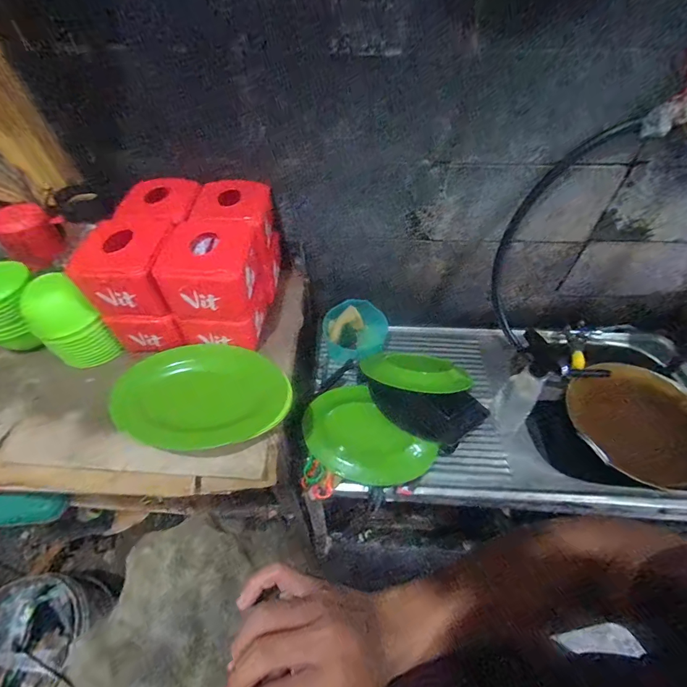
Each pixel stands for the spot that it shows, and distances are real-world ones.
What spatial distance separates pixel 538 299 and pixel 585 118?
1.226ft

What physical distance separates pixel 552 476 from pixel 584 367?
27.7cm

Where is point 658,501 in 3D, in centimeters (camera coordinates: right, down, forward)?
(57.5, 29.0, 66.9)

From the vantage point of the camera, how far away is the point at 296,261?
746mm

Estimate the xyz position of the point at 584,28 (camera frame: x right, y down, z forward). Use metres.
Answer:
(0.309, -0.404, 0.469)

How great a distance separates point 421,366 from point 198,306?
522 millimetres

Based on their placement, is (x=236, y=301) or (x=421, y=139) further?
(x=421, y=139)

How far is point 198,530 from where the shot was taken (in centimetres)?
37.8

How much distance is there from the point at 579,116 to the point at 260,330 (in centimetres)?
59.6

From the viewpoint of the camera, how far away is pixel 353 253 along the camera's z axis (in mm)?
766

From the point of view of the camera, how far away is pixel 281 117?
61.2 cm

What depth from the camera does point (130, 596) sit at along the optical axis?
13.12 inches

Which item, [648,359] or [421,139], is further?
[648,359]

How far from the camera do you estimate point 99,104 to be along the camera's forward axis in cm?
57.9

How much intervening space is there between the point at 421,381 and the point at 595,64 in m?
0.54

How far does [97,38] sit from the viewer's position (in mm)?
528

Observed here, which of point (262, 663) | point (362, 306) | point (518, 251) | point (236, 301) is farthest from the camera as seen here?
point (362, 306)

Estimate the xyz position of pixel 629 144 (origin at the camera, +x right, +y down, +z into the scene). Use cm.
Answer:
(44.2, -30.7, 56.4)

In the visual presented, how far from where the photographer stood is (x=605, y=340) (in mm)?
862

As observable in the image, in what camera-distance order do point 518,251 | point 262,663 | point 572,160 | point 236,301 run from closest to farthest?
point 262,663, point 236,301, point 572,160, point 518,251

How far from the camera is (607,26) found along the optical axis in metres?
0.46

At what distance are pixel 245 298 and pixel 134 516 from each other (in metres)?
0.95

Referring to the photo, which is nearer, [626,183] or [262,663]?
[262,663]
